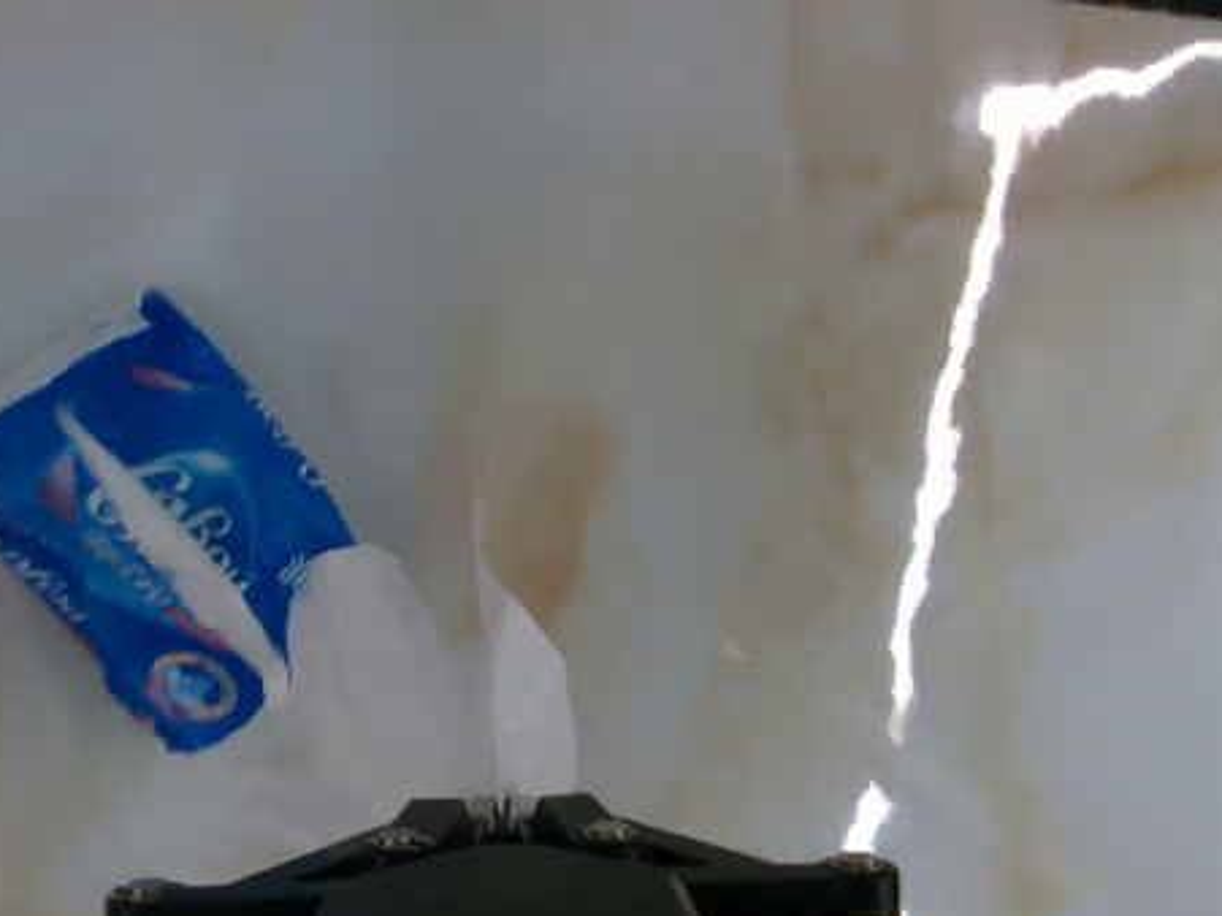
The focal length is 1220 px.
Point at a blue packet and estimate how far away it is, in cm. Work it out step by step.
Pixel: (136, 378)
Endpoints: (55, 611), (270, 412)
Size in pixels = √((270 - 55)² + (611 - 412)²) = 293 px
Real size ≈ 10.4 cm
Distance from the camera = focal length × real size / size in pixels = 1220 × 10.4 / 293 = 43.3 cm
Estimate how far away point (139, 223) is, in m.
0.420
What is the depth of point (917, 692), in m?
0.549
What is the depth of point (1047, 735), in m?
0.573
